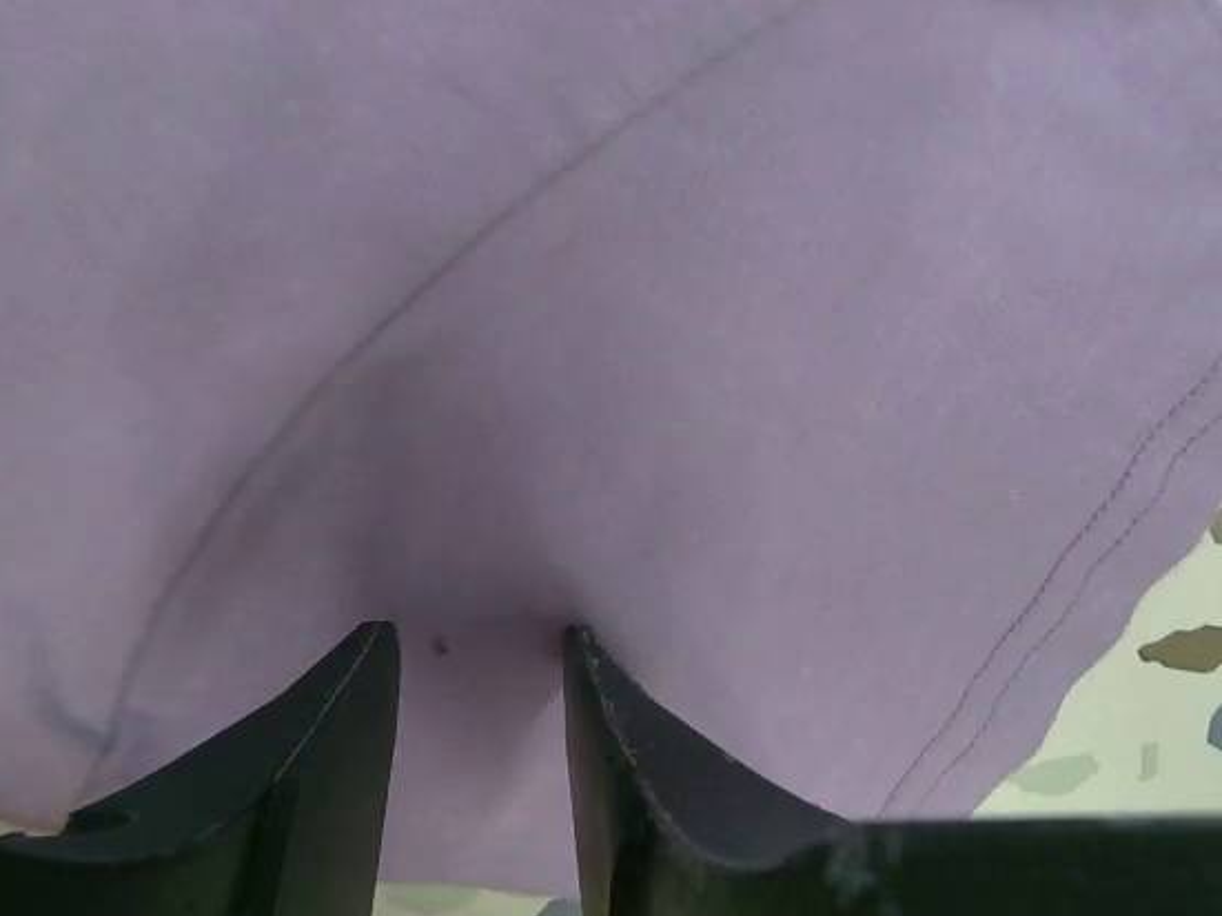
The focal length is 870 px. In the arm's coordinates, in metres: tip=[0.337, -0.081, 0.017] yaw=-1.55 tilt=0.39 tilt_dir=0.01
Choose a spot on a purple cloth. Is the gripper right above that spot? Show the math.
Purple cloth: at (535, 289)
Where the gripper would land: (480, 614)
Gap right in the image ≈ 0.009 m
Gap up in the image ≈ 0.058 m
Image right, in the arm's axes = (cos(yaw), sin(yaw)) = (cos(-1.55), sin(-1.55)) = (0.021, -1.000)
Image up, in the arm's axes = (-sin(yaw), cos(yaw)) = (1.000, 0.021)
Move = gap right × image right + gap up × image up = 0.009 × (0.021, -1.000) + 0.058 × (1.000, 0.021) = (0.058, -0.008) m
Target = tip + move = (0.337, -0.081) + (0.058, -0.008) = (0.395, -0.089) m
Distance to move = √(0.058² + (-0.008)²) = 0.059 m
Lined up (within 0.02 m)? 0.059 ≥ 0.02, so no
